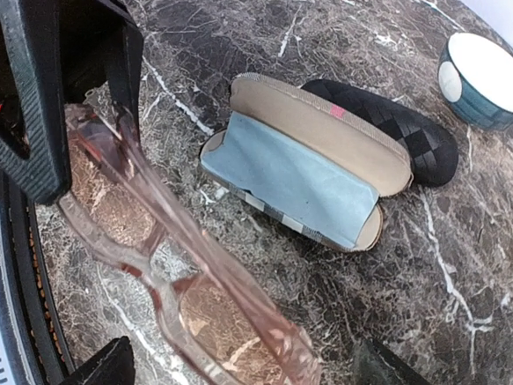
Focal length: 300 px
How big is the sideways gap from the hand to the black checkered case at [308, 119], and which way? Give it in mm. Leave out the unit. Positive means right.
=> 47
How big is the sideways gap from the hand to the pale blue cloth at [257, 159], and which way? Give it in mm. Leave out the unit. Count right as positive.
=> 11
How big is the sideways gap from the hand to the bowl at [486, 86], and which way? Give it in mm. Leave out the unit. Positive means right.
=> 228
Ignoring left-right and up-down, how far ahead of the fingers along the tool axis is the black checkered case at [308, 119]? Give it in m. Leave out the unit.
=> 0.156
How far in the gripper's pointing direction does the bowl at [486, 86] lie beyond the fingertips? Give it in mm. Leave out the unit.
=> 171
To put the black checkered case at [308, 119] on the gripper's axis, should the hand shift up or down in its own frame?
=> up
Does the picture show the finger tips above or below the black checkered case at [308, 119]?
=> below
